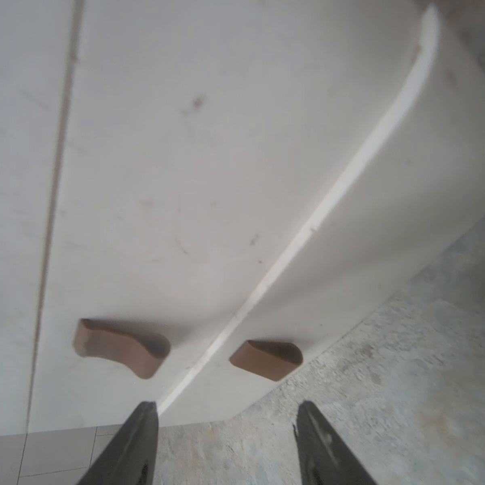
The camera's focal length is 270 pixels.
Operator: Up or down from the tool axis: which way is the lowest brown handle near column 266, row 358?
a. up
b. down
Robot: b
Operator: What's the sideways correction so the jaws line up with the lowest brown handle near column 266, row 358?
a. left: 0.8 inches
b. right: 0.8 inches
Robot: b
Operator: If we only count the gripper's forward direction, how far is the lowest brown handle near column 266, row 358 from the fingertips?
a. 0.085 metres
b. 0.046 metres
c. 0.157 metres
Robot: b
